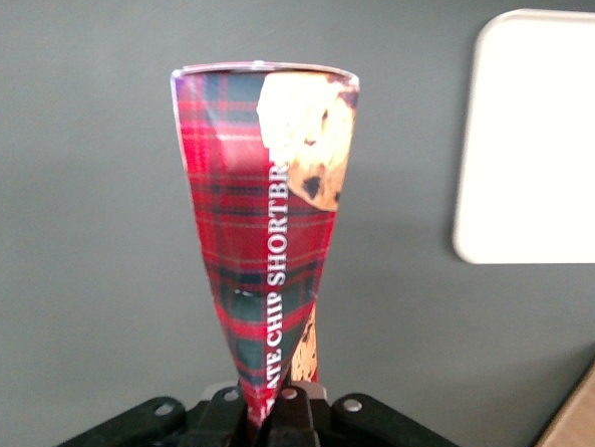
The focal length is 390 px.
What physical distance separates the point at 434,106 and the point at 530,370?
367 mm

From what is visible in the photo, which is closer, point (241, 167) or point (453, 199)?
point (241, 167)

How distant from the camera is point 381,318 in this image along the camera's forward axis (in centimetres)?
46.9

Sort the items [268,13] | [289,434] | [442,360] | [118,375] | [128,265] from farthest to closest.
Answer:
[442,360] → [118,375] → [128,265] → [268,13] → [289,434]

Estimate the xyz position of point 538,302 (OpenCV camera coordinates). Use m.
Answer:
(0.301, 0.099, 0.484)

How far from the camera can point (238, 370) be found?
0.11 m

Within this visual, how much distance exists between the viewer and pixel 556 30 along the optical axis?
0.41m

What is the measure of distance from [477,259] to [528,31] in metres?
0.25

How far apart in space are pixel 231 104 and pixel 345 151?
0.103ft

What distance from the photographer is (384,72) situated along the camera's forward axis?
0.40 meters

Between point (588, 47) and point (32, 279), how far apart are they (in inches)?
25.26

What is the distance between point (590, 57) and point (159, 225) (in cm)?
49.0

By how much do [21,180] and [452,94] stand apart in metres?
0.45

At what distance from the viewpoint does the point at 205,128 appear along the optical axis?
0.09m

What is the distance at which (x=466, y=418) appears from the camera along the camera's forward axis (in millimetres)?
517

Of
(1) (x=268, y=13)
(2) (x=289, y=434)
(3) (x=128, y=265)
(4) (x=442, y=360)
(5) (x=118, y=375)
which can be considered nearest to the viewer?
(2) (x=289, y=434)

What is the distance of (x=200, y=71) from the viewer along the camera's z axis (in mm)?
88

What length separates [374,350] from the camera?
47.9 centimetres

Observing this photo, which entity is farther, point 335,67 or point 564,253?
point 564,253

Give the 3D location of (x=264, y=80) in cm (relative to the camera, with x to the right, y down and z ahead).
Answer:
(-0.7, -3.1, 8.6)

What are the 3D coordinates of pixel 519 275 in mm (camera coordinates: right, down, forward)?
(270, 64, 472)

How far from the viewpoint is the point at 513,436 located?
1.744ft

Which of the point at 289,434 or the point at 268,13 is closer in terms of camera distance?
the point at 289,434
